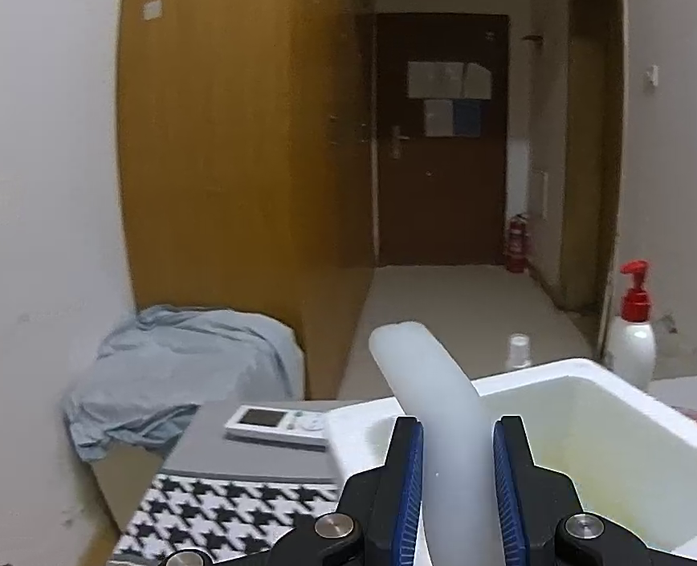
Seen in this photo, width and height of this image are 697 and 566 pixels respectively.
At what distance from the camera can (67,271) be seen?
1.216 metres

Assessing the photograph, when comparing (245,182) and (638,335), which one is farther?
(245,182)

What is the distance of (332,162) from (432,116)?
196.4 centimetres

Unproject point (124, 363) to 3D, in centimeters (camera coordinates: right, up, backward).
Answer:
(-64.2, -21.2, -128.2)

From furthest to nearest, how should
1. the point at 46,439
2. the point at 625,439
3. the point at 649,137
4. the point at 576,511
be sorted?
the point at 649,137
the point at 46,439
the point at 625,439
the point at 576,511

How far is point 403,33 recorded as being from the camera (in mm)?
3537

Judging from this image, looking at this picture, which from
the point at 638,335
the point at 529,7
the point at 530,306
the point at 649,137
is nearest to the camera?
the point at 638,335

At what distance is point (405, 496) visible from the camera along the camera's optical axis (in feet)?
0.294

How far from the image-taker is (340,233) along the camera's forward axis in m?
2.292

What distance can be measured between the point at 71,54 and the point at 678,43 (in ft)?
6.339

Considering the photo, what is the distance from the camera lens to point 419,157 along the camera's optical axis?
3.797 metres

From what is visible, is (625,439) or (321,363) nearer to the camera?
(625,439)

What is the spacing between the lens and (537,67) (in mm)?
3226

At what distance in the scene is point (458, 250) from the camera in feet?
12.978

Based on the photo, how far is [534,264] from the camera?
3.493 meters

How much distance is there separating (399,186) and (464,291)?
1047 millimetres

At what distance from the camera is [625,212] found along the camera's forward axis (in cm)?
188.2

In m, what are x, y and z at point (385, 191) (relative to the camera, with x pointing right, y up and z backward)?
(0.279, 0.729, -3.908)

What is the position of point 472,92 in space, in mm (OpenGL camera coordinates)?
(917, 1505, -3596)

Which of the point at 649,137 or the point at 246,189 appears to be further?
the point at 649,137

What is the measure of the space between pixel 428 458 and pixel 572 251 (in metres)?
2.919

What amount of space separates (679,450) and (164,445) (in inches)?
43.13

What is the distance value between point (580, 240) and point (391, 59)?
2071 millimetres
